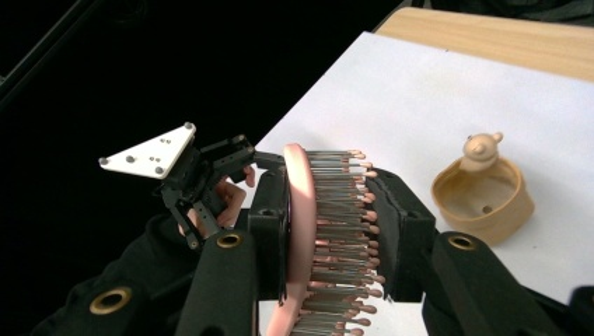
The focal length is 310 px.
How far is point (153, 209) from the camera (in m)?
1.214
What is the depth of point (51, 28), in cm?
80.4
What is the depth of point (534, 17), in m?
1.214
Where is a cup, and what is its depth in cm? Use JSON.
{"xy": [484, 195], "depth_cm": 32.6}
